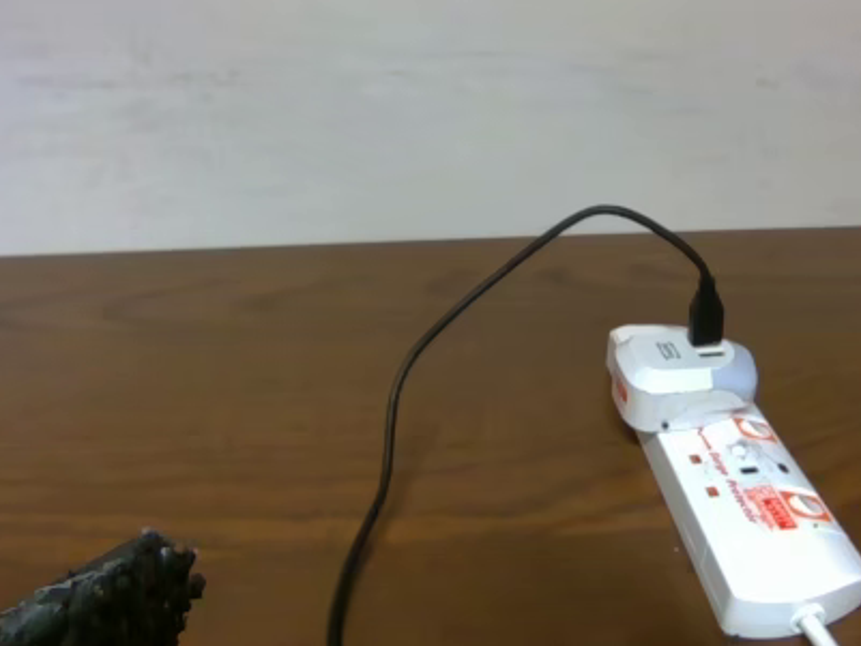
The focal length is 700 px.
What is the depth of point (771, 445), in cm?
34.1
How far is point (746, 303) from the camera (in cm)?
52.5
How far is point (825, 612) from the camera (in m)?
0.27
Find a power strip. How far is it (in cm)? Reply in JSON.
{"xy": [780, 565], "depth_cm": 27.8}
